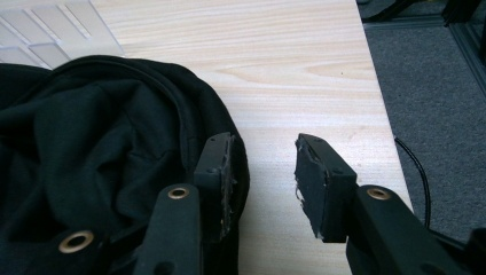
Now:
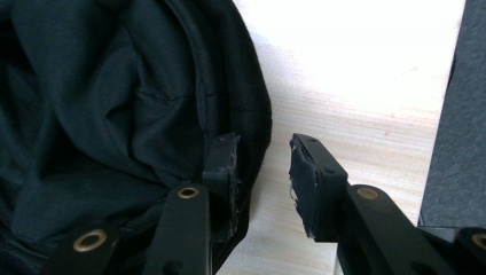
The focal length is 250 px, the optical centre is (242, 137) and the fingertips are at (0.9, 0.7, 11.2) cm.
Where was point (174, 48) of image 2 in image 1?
[163, 117]
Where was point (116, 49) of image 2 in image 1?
[115, 126]
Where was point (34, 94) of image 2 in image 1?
[29, 177]
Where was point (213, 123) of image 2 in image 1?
[194, 158]
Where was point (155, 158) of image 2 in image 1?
[137, 210]
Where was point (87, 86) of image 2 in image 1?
[84, 157]
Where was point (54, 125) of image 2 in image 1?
[39, 199]
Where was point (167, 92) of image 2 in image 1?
[155, 152]
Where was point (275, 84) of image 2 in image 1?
[254, 155]
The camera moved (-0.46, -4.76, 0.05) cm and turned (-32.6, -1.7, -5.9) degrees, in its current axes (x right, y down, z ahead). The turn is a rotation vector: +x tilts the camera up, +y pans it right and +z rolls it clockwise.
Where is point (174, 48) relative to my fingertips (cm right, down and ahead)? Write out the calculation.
In image 1: (163, 117)
Lens distortion: small
Without the rotation = (163, 117) rotated by (32.6, 1.7, 5.9) degrees = (164, -62)
Parallax in y = -62 − 48 = -110 px
Pixels from centre = -62 − 137 = -199 px
Depth = (focal length × move down − pixels from centre × move ahead) / parallax = (250 × (-4.76) − (-199) × 0.05) / (-110) = (-1190 − (-9.95)) / (-110) = -1180.05 / (-110) = 10.7 cm
Right of the camera = (x − centre x) × depth / focal length = (174 − 242) × 10.7 / 250 = -2.9 cm
Down from the camera = (y − centre y) × depth / focal length = (48 − 137) × 10.7 / 250 = -3.8 cm
Offset = (right, down, depth) − fingertips = (-2.9, -3.8, 10.7) − (0.9, 0.7, 11.2) = (-3.8, -4.5, -0.5) cm
Between the fingers? no
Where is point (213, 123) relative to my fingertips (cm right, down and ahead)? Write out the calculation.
In image 1: (194, 158)
Lens distortion: small
Without the rotation = (194, 158) rotated by (32.6, 1.7, 5.9) degrees = (202, 0)
Parallax in y = 0 − 123 = -123 px
Pixels from centre = 0 − 137 = -137 px
Depth = (focal length × move down − pixels from centre × move ahead) / parallax = (250 × (-4.76) − (-137) × 0.05) / (-123) = (-1190 − (-6.85)) / (-123) = -1183.15 / (-123) = 9.6 cm
Right of the camera = (x − centre x) × depth / focal length = (213 − 242) × 9.6 / 250 = -1.1 cm
Down from the camera = (y − centre y) × depth / focal length = (123 − 137) × 9.6 / 250 = -0.5 cm
Offset = (right, down, depth) − fingertips = (-1.1, -0.5, 9.6) − (0.9, 0.7, 11.2) = (-2.0, -1.2, -1.6) cm
Between the fingers? maybe
